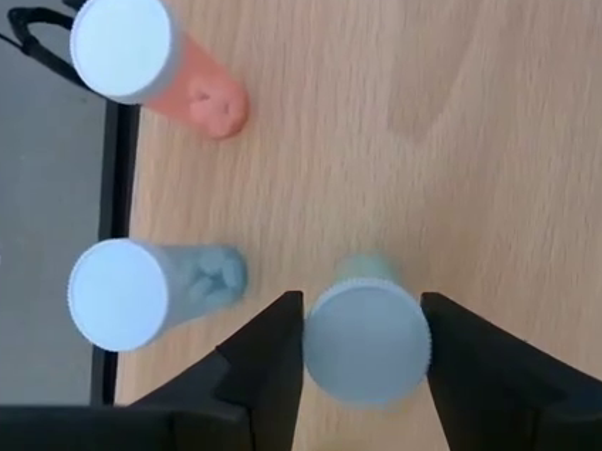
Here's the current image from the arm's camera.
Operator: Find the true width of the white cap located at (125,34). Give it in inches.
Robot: I'd estimate 1.0 inches.
